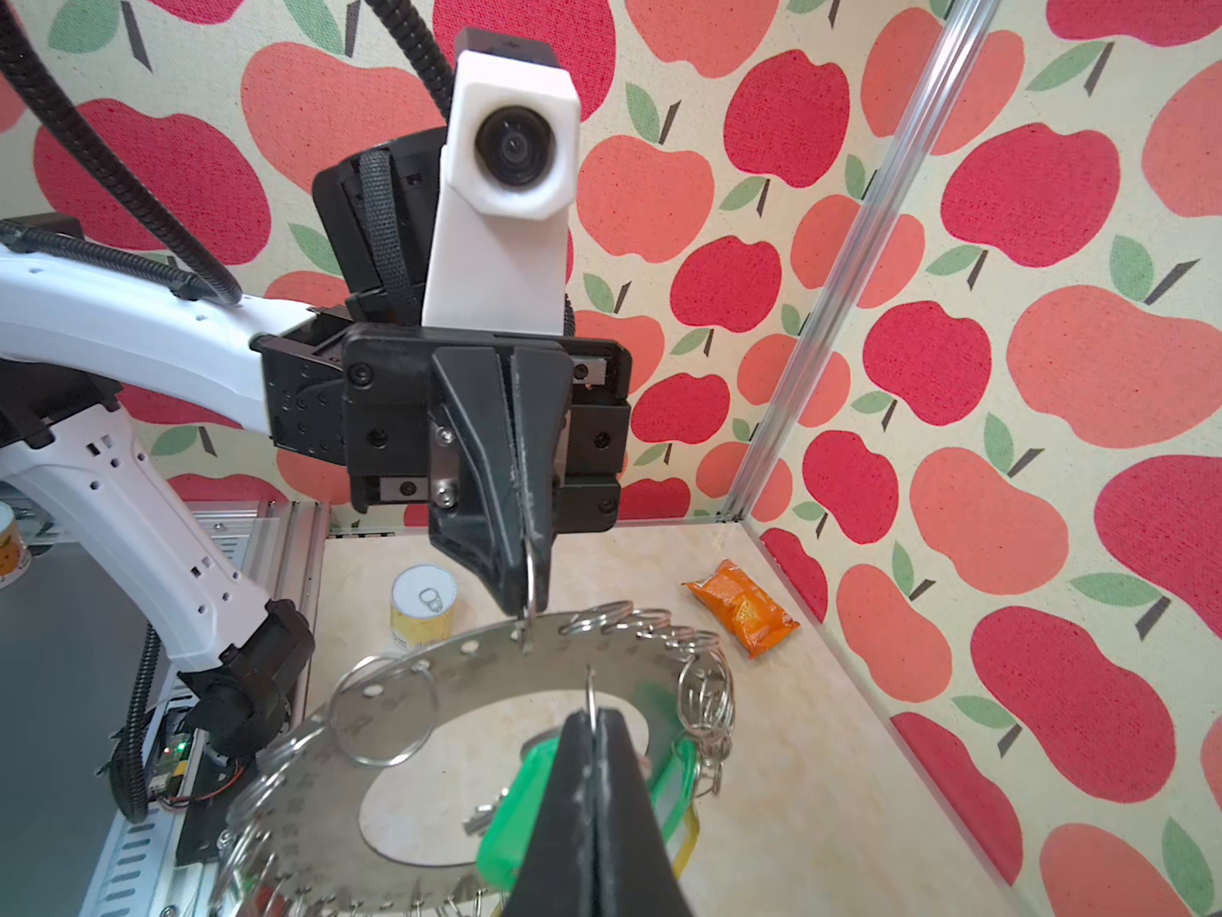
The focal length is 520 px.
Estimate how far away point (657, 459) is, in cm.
91.9
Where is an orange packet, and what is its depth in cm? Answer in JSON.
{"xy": [731, 594], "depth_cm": 75.8}
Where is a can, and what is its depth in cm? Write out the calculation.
Location: (426, 591)
Edge pixels: (390, 606), (452, 606)
Size in the image = 452 - 390 = 62 px
True size ~ 6.9 cm
Depth = focal length * true size / size in the image = 520 * 6.9 / 62 = 57.9 cm
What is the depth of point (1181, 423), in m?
0.489
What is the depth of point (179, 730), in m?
0.485
